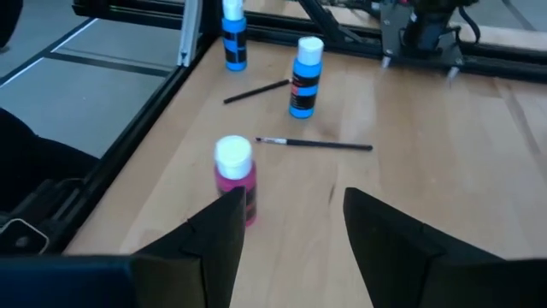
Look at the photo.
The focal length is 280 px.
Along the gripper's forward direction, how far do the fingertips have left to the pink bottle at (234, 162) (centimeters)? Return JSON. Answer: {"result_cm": 8.7}
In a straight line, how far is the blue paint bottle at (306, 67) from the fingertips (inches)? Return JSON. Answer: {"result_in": 9.3}
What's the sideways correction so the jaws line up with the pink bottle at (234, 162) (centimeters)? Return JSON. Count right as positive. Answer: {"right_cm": -3.8}
